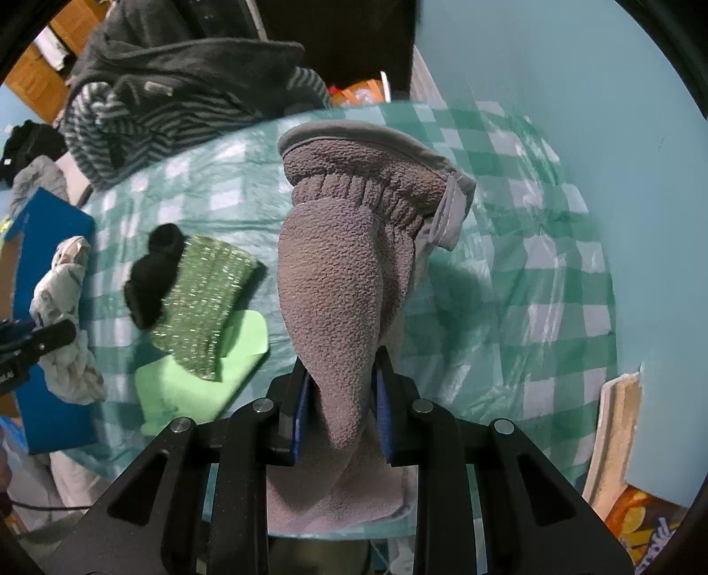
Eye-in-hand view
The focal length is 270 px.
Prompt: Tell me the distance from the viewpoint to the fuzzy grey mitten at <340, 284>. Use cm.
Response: 9.3cm

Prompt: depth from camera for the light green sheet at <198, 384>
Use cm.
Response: 18.9cm

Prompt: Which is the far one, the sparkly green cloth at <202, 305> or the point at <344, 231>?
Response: the sparkly green cloth at <202, 305>

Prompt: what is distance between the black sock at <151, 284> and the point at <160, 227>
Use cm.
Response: 5.6cm

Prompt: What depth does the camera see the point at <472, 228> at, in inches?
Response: 7.6in

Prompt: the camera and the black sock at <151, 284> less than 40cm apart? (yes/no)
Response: yes

